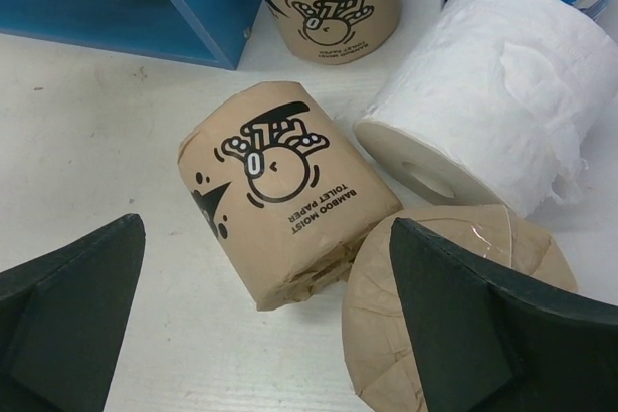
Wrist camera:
Input: Turn the picture a quarter turn clockwise: would the white roll located at 473,125 be above or below the printed tan roll located at 293,198?
Options: below | above
Output: below
Input: If a hook dragged the white roll located at 473,125 horizontally until it lined up with the picture's centre, would it move right or left?
Options: left | right
Output: left
Input: Reading the picture as a north-up map, is the printed tan roll located at 293,198 further north than the white roll located at 473,125?
Options: yes | no
Output: no
